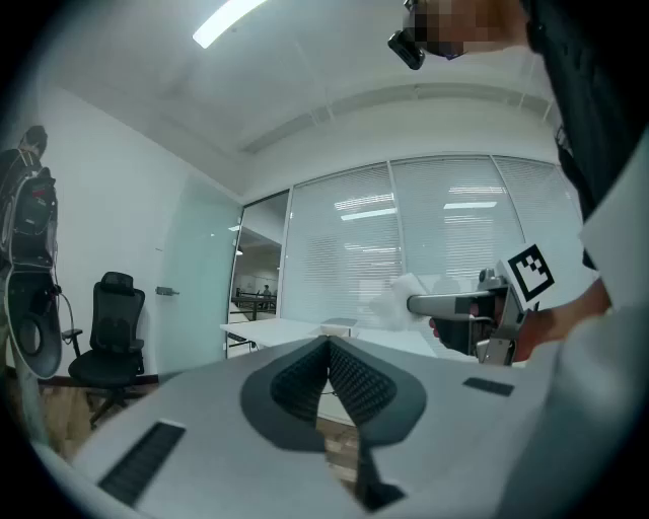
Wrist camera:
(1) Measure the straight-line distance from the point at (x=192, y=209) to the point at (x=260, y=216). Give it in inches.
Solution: Approximately 44.4 in
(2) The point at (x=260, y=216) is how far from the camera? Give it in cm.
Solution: Approximately 240.8 cm
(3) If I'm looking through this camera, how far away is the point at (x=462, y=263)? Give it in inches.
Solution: Approximately 34.1 in
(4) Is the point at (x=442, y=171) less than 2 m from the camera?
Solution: Yes
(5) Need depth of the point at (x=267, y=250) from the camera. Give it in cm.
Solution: Approximately 294.1 cm
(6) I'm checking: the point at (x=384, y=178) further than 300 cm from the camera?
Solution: No
